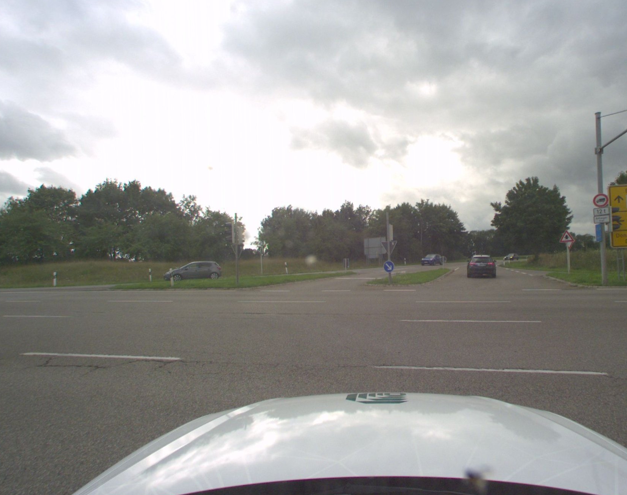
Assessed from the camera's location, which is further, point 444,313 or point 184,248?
point 184,248

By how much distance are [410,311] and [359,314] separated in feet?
4.60

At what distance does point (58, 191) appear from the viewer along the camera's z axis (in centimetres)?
5674

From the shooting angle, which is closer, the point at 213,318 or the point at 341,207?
the point at 213,318

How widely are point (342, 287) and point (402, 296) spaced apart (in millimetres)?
5538

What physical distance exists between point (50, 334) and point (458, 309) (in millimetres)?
9527

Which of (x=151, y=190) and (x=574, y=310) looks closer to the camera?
(x=574, y=310)

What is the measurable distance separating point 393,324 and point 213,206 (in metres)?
37.8

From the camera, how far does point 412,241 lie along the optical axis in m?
61.0

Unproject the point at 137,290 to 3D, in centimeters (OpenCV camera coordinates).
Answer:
(-906, 227, 2117)

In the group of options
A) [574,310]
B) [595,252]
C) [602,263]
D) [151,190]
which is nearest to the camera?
[574,310]

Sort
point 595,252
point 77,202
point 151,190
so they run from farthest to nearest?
1. point 151,190
2. point 77,202
3. point 595,252

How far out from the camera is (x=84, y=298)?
17.7 meters

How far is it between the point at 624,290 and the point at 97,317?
17440 mm

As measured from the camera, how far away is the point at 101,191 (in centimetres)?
5827

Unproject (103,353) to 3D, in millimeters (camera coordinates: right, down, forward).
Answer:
(-3458, 1781, 6827)

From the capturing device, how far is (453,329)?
6933 millimetres

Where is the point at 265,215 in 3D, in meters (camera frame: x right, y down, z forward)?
(-7.94, -5.66, 68.35)

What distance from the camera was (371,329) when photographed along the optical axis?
24.4 ft

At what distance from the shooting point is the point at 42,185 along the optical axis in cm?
5584

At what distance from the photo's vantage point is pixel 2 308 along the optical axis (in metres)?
15.0

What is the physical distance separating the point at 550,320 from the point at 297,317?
232 inches

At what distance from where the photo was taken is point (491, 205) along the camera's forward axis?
44.9 metres
